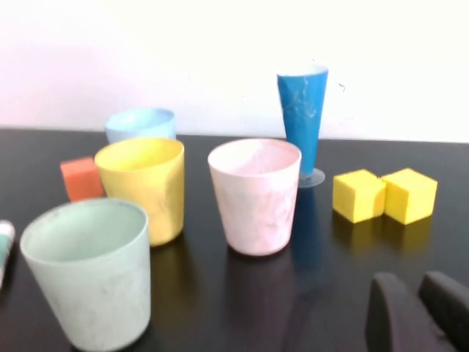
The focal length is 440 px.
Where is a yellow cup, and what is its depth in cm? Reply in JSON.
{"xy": [145, 181], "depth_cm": 36.6}
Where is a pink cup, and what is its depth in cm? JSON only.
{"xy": [261, 164], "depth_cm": 41.1}
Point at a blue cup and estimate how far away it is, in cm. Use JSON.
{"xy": [302, 92], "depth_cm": 44.1}
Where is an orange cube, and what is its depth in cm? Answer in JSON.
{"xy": [80, 174], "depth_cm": 47.0}
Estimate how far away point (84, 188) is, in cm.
47.8
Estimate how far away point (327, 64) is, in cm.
59.7
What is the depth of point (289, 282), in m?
0.351
